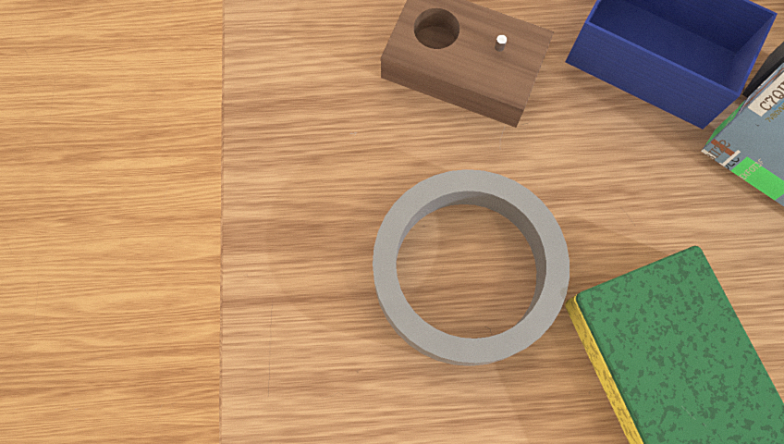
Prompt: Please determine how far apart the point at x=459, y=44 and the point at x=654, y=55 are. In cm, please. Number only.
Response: 10.2

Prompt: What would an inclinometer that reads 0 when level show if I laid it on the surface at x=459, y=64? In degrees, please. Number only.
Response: 0

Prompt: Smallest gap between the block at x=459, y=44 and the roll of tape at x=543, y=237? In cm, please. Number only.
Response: 3.9

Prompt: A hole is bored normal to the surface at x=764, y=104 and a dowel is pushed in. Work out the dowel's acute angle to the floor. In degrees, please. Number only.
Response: 13

